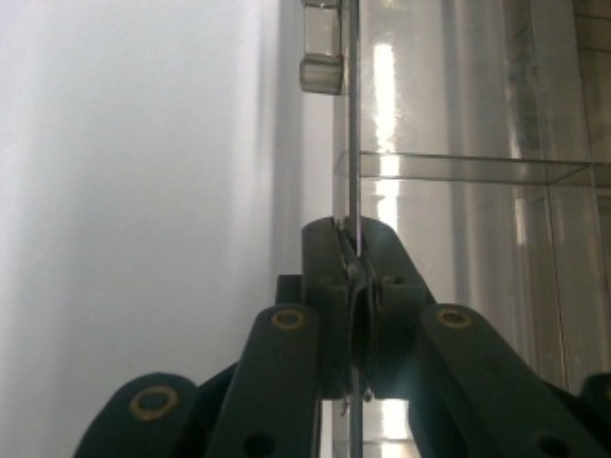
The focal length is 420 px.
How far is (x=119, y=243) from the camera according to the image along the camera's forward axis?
0.468 ft

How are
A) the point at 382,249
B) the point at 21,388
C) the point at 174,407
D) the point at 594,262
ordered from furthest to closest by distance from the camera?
1. the point at 594,262
2. the point at 21,388
3. the point at 382,249
4. the point at 174,407

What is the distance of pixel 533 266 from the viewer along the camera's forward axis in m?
0.16

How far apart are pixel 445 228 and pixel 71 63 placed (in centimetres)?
15.1

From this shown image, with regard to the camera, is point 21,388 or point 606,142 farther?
point 606,142

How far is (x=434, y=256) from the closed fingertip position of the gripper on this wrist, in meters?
0.06

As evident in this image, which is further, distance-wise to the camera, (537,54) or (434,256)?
(537,54)

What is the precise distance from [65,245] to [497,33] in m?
0.19

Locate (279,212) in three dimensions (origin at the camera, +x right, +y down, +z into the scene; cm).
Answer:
(-0.9, -0.6, 15.2)

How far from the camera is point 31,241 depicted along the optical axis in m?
0.14

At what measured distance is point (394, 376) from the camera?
0.08 meters

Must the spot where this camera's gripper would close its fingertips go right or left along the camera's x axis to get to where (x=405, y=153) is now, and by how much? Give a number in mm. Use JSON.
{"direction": "right", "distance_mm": 29}

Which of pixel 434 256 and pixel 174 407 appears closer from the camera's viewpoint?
pixel 174 407

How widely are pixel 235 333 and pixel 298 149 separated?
71 mm

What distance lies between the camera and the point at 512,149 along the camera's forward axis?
0.546 feet

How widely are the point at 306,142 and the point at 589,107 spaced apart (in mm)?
122

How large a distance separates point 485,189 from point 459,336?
0.11m

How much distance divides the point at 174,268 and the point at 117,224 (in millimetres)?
25

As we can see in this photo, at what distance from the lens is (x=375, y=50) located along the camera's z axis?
16.6cm

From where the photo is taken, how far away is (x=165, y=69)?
154 millimetres

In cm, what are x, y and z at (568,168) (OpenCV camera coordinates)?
(10.7, -2.5, 16.7)

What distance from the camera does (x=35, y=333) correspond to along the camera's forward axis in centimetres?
13.5

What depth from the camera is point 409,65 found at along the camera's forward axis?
0.549 ft

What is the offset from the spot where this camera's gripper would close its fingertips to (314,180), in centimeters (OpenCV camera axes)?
(-0.6, -2.5, 4.4)

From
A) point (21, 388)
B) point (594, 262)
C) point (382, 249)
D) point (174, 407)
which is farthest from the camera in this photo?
point (594, 262)

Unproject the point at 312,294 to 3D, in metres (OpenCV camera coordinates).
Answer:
(0.001, 0.012, 0.077)

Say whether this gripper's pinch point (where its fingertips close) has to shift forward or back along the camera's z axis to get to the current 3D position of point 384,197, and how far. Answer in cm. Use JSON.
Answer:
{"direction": "forward", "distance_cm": 4.4}
